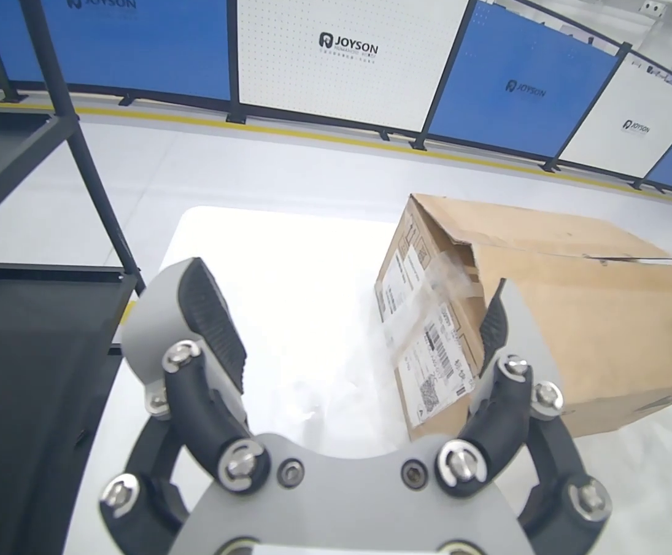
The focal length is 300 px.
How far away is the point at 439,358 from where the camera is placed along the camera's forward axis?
24.8cm

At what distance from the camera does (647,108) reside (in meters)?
2.350

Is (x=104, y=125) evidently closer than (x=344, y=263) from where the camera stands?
No

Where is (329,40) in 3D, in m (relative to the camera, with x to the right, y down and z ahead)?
(-0.053, -1.594, 1.873)

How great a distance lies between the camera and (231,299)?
1.280ft

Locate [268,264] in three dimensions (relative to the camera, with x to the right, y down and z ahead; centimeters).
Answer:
(-9.9, -1.9, 43.8)

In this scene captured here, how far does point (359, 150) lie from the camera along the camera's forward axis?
222.1 centimetres

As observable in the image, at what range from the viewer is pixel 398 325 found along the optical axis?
0.329 metres

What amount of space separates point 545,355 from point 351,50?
2.436 metres

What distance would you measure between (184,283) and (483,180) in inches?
104.88

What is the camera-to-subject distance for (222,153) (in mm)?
1851

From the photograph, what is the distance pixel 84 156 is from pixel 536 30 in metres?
2.840

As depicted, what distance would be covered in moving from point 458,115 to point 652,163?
8.541 ft

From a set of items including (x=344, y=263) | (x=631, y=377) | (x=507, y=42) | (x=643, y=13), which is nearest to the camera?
(x=631, y=377)

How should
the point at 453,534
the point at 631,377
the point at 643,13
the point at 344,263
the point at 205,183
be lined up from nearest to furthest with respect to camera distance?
the point at 453,534
the point at 631,377
the point at 344,263
the point at 205,183
the point at 643,13

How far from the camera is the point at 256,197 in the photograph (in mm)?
1625

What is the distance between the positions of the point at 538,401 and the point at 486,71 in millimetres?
2815

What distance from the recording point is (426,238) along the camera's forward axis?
0.276m

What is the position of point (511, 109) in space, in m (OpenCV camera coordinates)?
(1.500, -1.442, 2.332)

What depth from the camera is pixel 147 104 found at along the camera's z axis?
2.109 meters

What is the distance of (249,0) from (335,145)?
100.9 cm

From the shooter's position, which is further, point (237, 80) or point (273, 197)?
point (237, 80)

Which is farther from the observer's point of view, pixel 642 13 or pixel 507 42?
pixel 642 13
